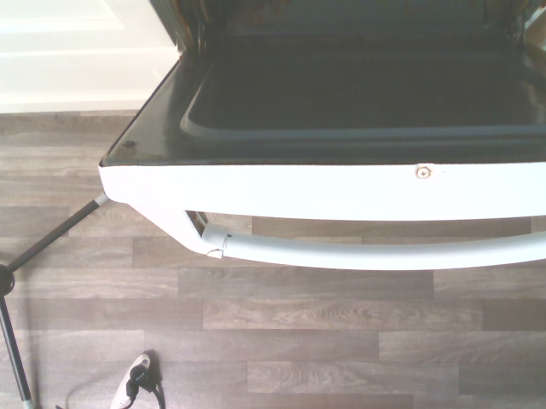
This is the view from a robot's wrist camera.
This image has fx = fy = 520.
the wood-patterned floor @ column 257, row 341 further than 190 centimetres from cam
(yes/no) No.
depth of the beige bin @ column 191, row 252 I can't find the beige bin in this picture.
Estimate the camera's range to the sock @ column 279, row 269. I don't see the sock anywhere in the frame.
